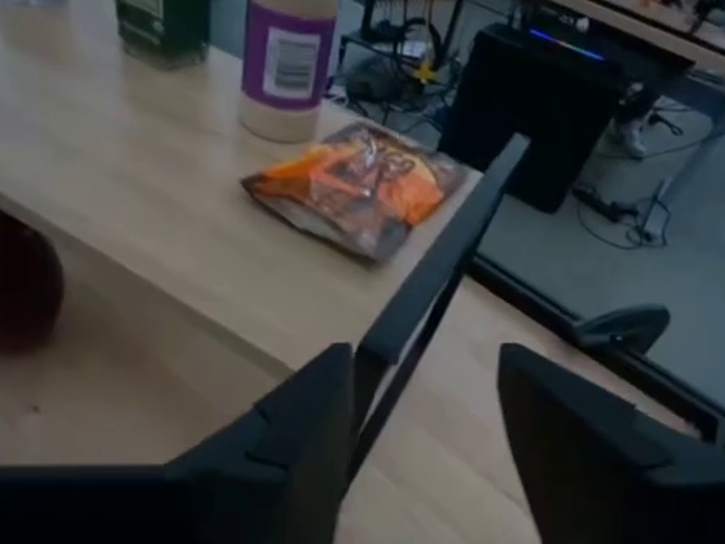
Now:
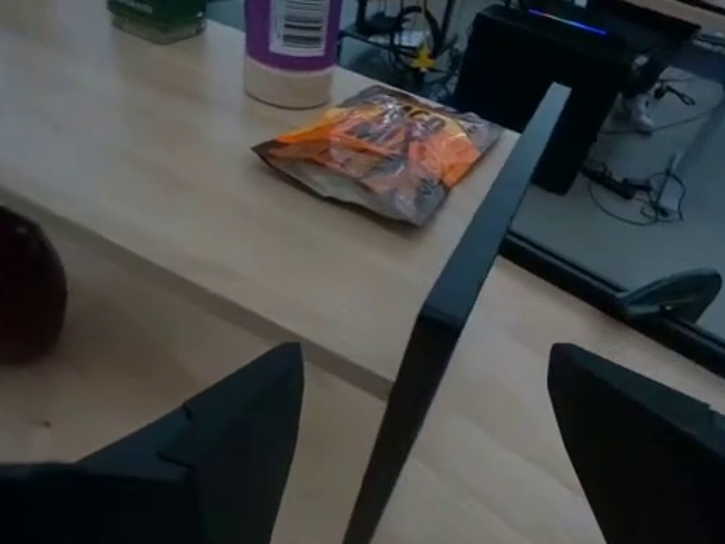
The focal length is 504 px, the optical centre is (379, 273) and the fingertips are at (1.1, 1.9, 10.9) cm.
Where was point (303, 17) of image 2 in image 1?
[294, 65]
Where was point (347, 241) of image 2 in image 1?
[314, 272]
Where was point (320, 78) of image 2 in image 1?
[307, 117]
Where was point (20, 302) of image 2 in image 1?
[22, 298]
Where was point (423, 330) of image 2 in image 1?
[362, 359]
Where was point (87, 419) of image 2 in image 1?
[74, 408]
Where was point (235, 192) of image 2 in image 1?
[223, 221]
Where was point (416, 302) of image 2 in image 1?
[362, 331]
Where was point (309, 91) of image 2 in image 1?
[296, 128]
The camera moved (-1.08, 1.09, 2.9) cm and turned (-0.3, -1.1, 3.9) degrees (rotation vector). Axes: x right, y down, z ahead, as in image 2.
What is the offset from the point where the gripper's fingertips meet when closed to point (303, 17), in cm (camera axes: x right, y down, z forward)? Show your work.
Same point in image 1: (294, 65)
Lens distortion: small
Corrected for the turn = (294, 65) rotated by (0.3, 1.1, -3.9) degrees = (290, 69)
Parallax in y = 69 - 17 = 52 px
Pixels from centre = 69 - 273 = -204 px
Depth = (focal length · move down - pixels from centre · move ahead) / parallax = (504 · 1.09 - (-204) · 2.9) / 52 = (549.36 - (-591.6)) / 52 = 1140.96 / 52 = 21.9 cm
Right of the camera = (x - centre x) · depth / focal length = (303 - 379) · 21.9 / 504 = -3.3 cm
Down from the camera = (y - centre y) · depth / focal length = (17 - 273) · 21.9 / 504 = -11.1 cm
Offset = (right, down, depth) - fingertips = (-3.3, -11.1, 21.9) - (1.1, 1.9, 10.9) = (-4.4, -13.0, 11.0) cm
Would the fingertips close on that exact spot? no
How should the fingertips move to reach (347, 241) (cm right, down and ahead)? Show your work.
Same point in image 1: (314, 272)
Lens distortion: small
Corrected for the turn = (314, 272) rotated by (0.3, 1.1, -3.9) degrees = (324, 273)
Parallax in y = 273 - 241 = 32 px
Pixels from centre = 273 - 273 = 0 px
Depth = (focal length · move down - pixels from centre · move ahead) / parallax = (504 · 1.09 - 0 · 2.9) / 32 = (549.36 - 0) / 32 = 549.36 / 32 = 17.2 cm
Right of the camera = (x - centre x) · depth / focal length = (347 - 379) · 17.2 / 504 = -1.1 cm
Down from the camera = (y - centre y) · depth / focal length = (241 - 273) · 17.2 / 504 = -1.1 cm
Offset = (right, down, depth) - fingertips = (-1.1, -1.1, 17.2) - (1.1, 1.9, 10.9) = (-2.2, -3.0, 6.3) cm
Would the fingertips close on that exact spot? no
